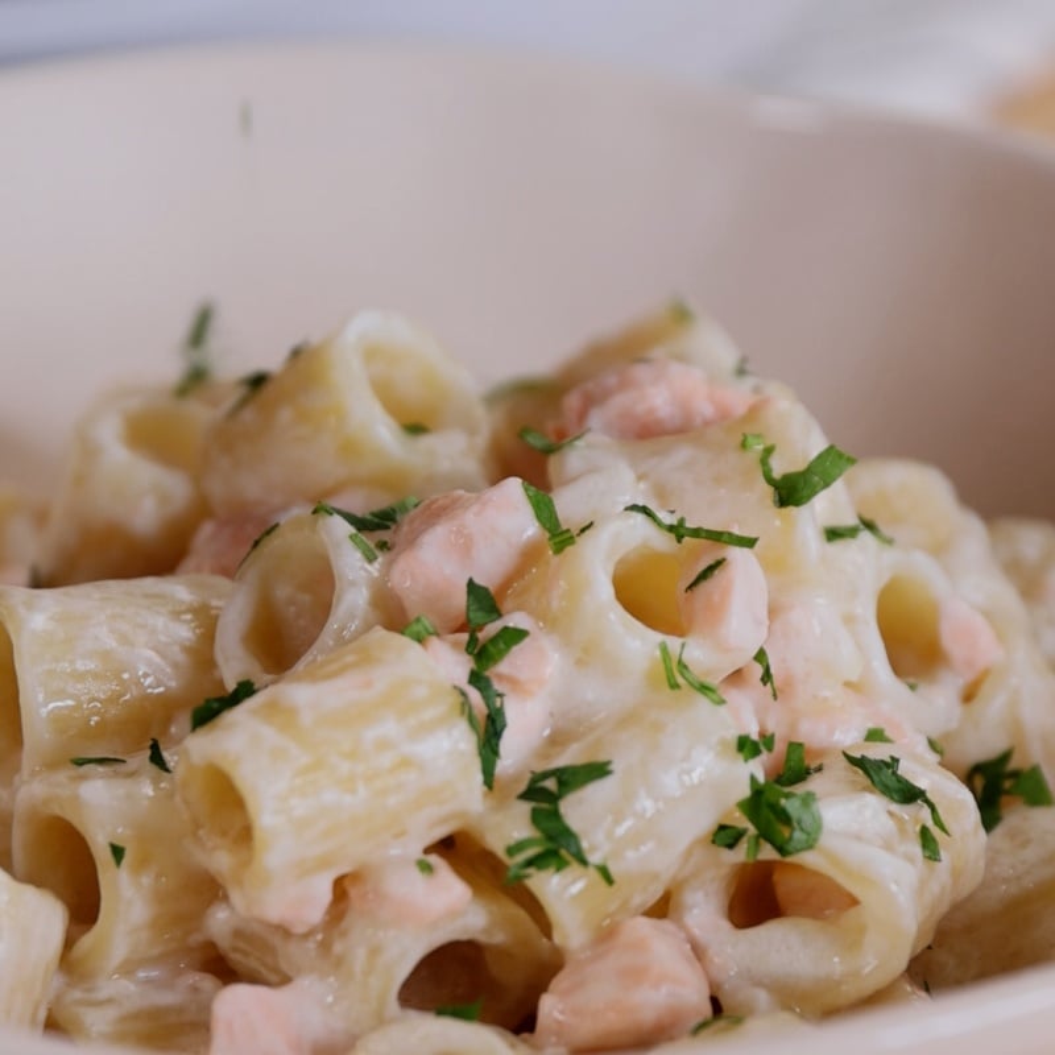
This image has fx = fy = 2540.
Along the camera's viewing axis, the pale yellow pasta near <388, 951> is 25.9 centimetres out.
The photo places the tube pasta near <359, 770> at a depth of 25.6 centimetres.
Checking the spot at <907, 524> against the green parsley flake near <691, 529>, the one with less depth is the green parsley flake near <691, 529>.
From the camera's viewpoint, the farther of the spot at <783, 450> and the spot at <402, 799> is the spot at <783, 450>.
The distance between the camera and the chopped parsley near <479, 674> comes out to 26.7 centimetres.
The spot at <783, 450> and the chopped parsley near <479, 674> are 5.4 centimetres apart.
